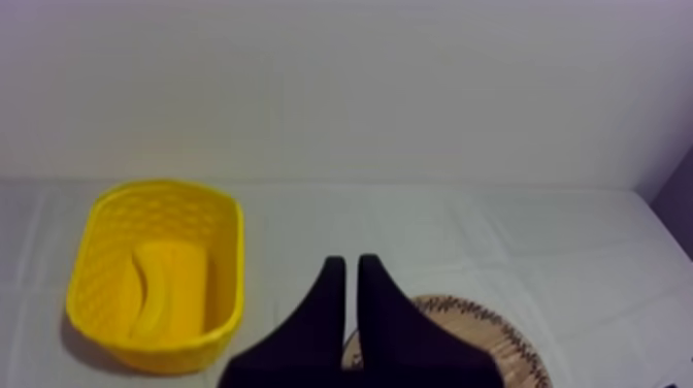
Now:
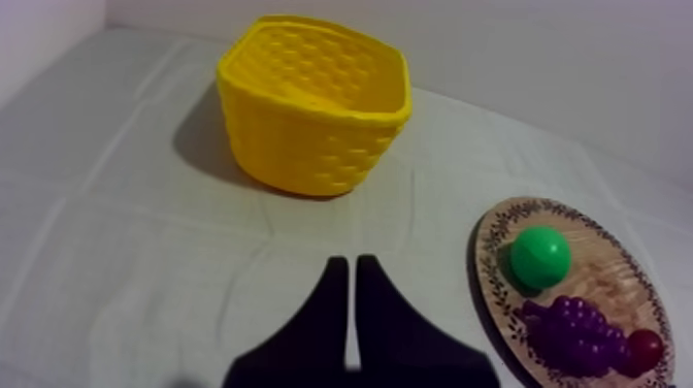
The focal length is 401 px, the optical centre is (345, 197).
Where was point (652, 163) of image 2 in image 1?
[546, 178]
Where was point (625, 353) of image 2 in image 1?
out of view
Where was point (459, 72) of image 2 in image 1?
[318, 156]
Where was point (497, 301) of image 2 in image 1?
out of view
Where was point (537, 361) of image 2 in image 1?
out of view
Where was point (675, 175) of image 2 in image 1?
[574, 180]
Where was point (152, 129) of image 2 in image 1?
[40, 322]
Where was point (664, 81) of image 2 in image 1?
[552, 103]
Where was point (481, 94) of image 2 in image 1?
[345, 169]
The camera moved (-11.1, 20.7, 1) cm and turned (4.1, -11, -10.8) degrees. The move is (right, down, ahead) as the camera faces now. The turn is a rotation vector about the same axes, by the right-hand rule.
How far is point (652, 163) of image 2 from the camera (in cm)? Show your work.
Match in image 1: (546, 178)
Lens distortion: too large to triangulate
Estimated depth ≈ 77.3 cm
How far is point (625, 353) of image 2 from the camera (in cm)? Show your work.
Match in image 1: out of view, so can't triangulate
Estimated depth ≈ 31.5 cm
